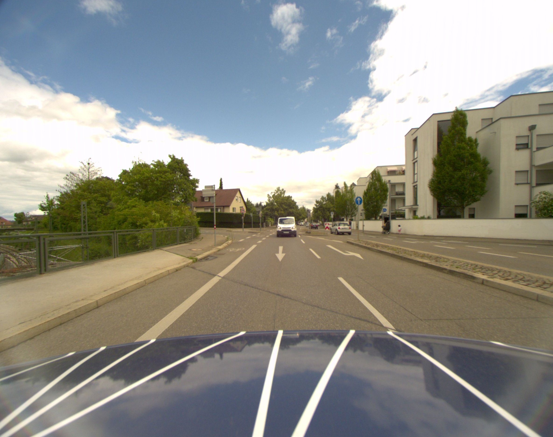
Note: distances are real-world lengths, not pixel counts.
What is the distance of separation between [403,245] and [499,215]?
39.2ft

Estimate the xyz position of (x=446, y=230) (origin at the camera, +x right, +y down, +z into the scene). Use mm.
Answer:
(15388, 1126, 18859)

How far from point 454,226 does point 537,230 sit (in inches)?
185

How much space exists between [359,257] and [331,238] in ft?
31.4

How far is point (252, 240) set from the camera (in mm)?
18678

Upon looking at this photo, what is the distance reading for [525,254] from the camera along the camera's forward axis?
9.67 m

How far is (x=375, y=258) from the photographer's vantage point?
8.92m

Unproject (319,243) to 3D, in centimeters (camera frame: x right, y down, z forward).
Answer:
(300, 179, 1466)

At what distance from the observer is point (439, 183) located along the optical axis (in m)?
19.7

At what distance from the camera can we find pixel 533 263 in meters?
7.56

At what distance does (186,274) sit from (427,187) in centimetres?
2550

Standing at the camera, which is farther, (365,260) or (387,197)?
(387,197)

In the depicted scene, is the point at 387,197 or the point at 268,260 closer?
the point at 268,260

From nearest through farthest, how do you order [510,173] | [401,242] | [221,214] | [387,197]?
[401,242]
[510,173]
[387,197]
[221,214]

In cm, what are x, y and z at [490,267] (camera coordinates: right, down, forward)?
(742, 168, 713)

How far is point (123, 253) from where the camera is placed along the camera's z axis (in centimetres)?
2053

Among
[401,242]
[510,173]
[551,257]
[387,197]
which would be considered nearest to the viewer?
[551,257]

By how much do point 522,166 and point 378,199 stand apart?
56.4 feet

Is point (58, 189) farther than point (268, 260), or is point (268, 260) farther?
point (58, 189)

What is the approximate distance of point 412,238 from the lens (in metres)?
18.9

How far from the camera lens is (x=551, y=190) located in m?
15.6

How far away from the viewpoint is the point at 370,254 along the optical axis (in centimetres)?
982

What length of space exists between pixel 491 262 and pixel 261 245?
11651mm
